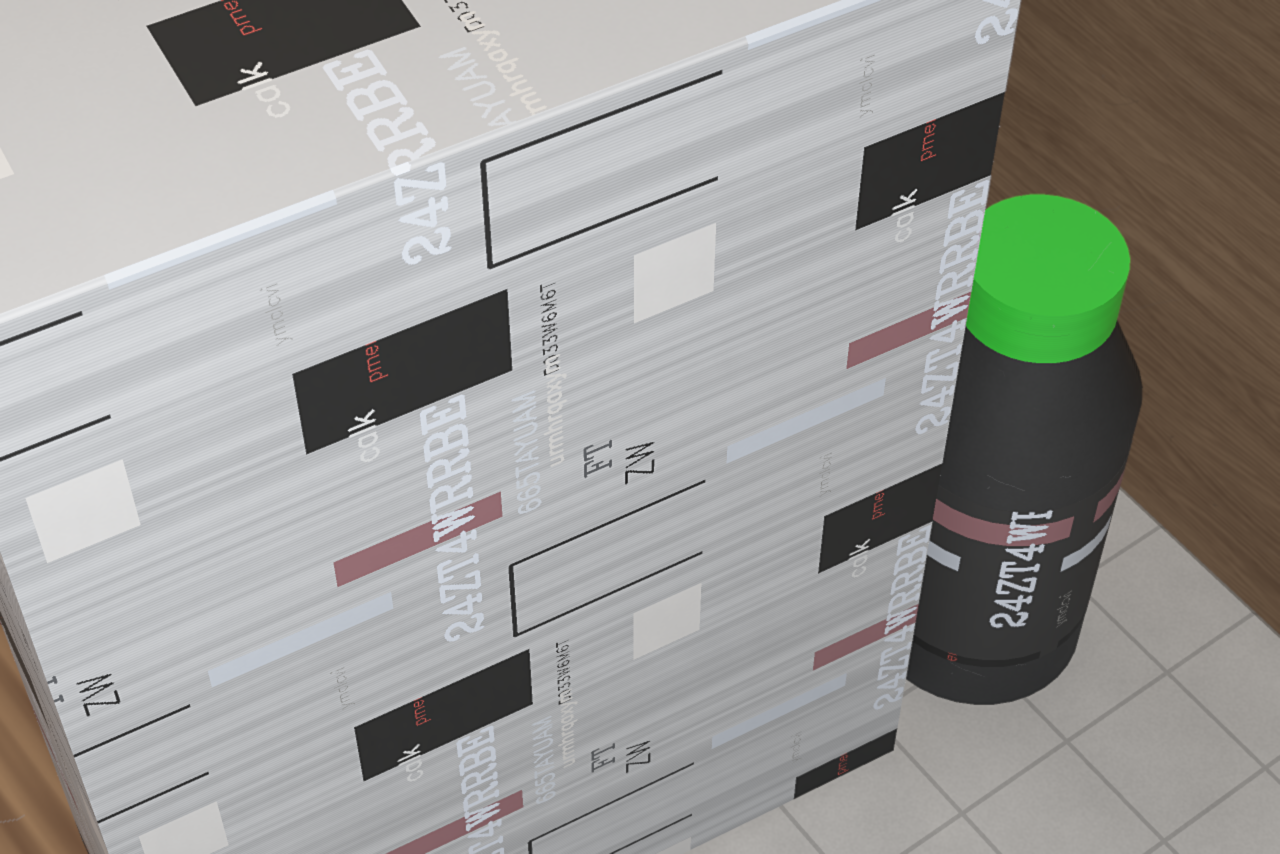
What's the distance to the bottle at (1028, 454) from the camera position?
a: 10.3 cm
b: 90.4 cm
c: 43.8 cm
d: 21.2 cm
c
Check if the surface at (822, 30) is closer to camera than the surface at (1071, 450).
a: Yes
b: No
a
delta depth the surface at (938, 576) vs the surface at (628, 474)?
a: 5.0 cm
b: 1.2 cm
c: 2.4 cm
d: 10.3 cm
d
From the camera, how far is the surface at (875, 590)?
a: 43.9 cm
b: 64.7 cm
a
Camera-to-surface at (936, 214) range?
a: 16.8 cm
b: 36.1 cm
b
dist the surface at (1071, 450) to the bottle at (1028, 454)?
0.8 cm.
